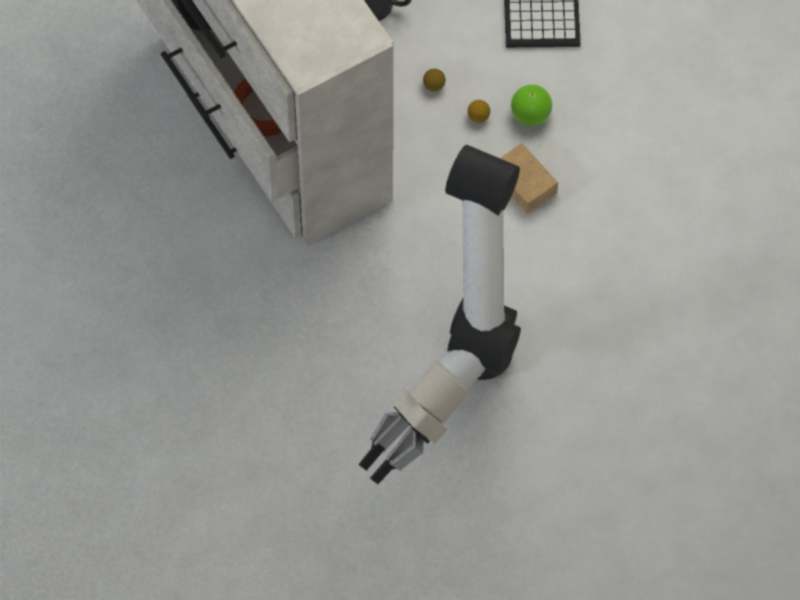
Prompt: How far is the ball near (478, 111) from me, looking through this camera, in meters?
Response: around 5.31 meters

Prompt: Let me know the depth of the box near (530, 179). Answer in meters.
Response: around 5.25 meters

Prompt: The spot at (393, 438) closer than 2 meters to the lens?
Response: no

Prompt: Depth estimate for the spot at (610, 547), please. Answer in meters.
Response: around 5.00 meters

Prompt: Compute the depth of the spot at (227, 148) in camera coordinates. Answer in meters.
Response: around 5.22 meters

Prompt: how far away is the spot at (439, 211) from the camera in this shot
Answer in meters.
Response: around 5.27 meters

